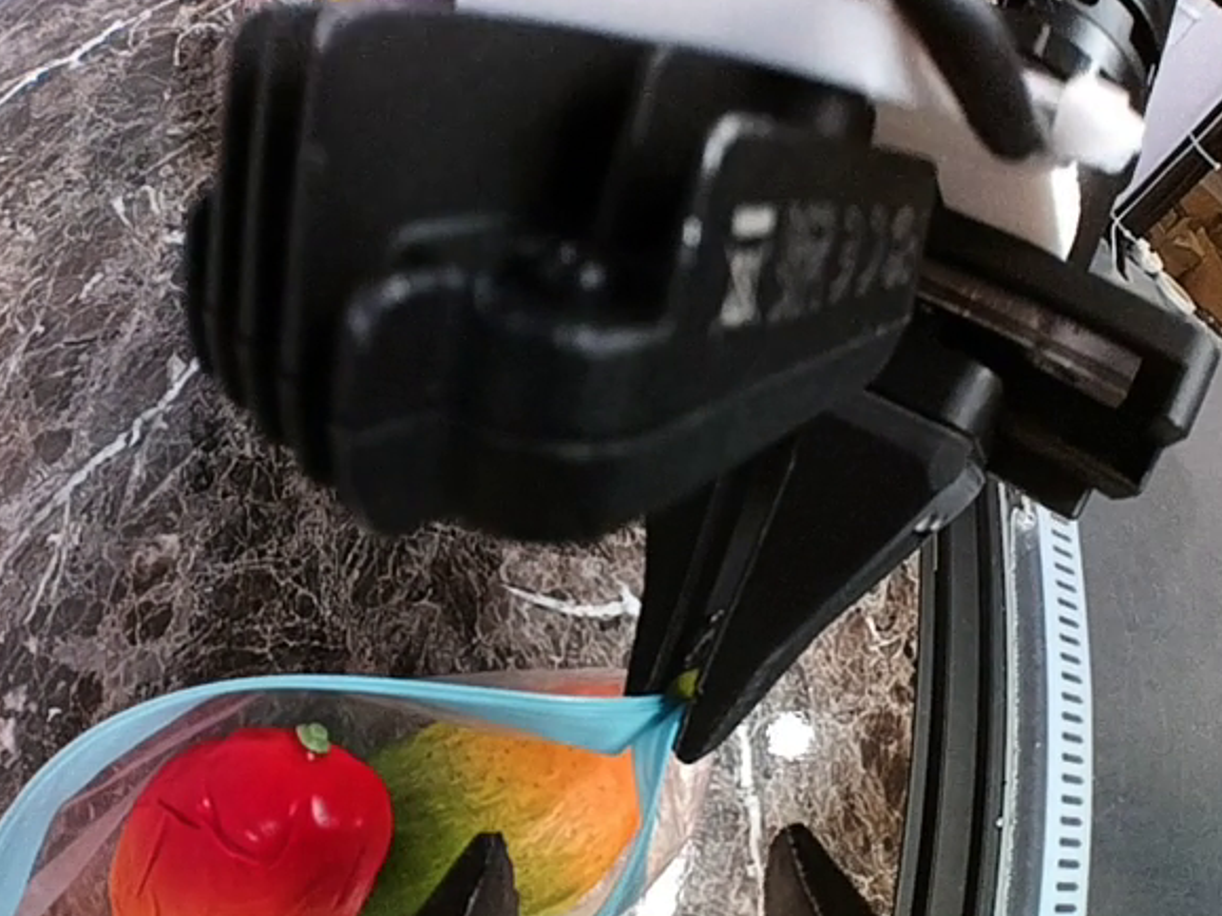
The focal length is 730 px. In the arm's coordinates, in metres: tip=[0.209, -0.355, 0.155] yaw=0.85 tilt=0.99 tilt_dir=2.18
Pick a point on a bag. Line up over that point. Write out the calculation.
Bag: pixel (509, 754)
Spot straight below the gripper: (539, 861)
Error right in the picture ≈ -0.008 m
Error up in the picture ≈ 0.025 m
Picture right, in the arm's axes = (cos(yaw), sin(yaw)) = (cos(0.85), sin(0.85)) = (0.660, 0.751)
Picture up, in the arm's axes = (-sin(yaw), cos(yaw)) = (-0.751, 0.660)
Move = error right * picture right + error up * picture up = -0.008 * (0.660, 0.751) + 0.025 * (-0.751, 0.660) = (-0.024, 0.010) m
Goal = tip + move = (0.209, -0.355) + (-0.024, 0.010) = (0.185, -0.345) m
Distance to move = sqrt((-0.024)^2 + 0.010^2) = 0.026 m
Already lined up (within 0.02 m)? 0.026 >= 0.02, so no
